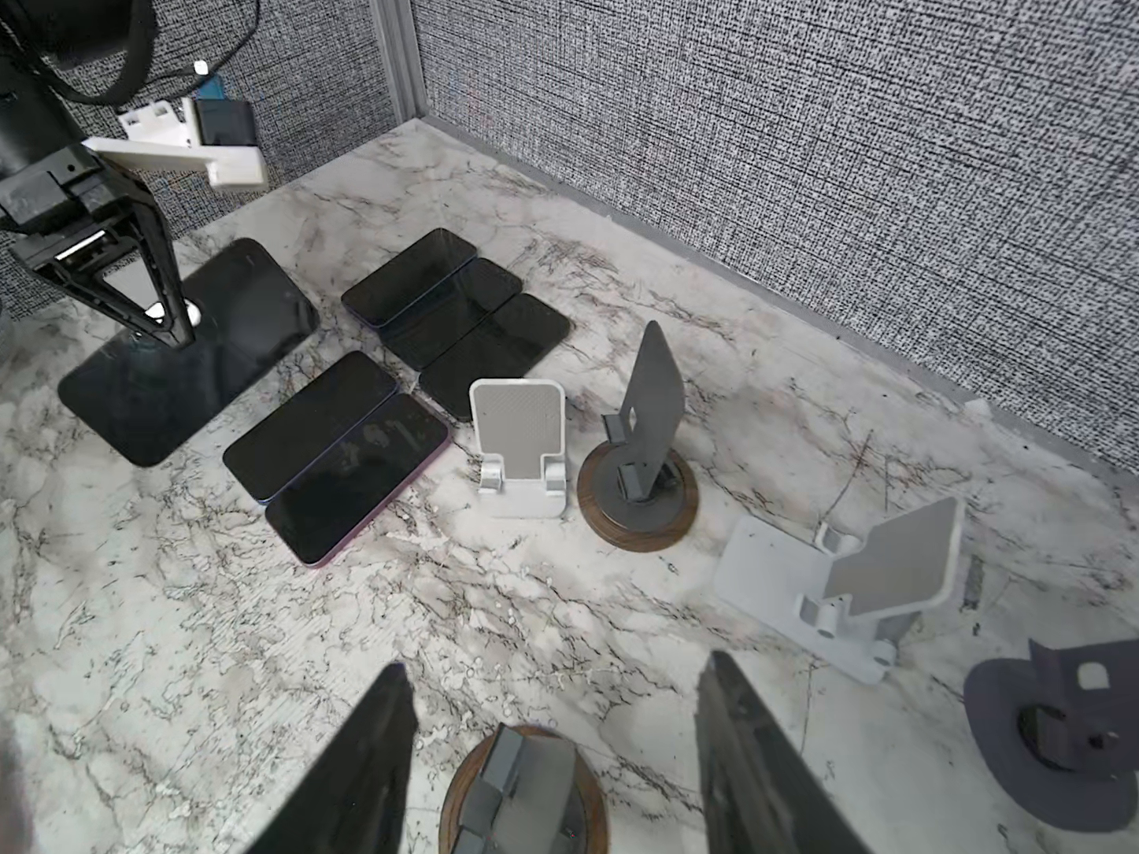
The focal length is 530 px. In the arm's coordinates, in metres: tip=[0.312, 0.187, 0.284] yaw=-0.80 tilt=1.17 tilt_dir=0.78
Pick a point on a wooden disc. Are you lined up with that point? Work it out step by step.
Wooden disc: pixel (645, 470)
Going straight down, the gripper lands at: (537, 789)
Error right in the picture ≈ 0.073 m
Error up in the picture ≈ 0.167 m
Picture right, in the arm's axes = (cos(yaw), sin(yaw)) = (cos(-0.80), sin(-0.80)) = (0.697, -0.717)
Picture up, in the arm's axes = (-sin(yaw), cos(yaw)) = (0.717, 0.697)
Move = error right * picture right + error up * picture up = 0.073 * (0.697, -0.717) + 0.167 * (0.717, 0.697) = (0.171, 0.064) m
Target = tip + move = (0.312, 0.187) + (0.171, 0.064) = (0.483, 0.251) m
Length of the move = sqrt(0.171^2 + 0.064^2) = 0.183 m
Lined up (within 0.02 m)? 0.183 >= 0.02, so no
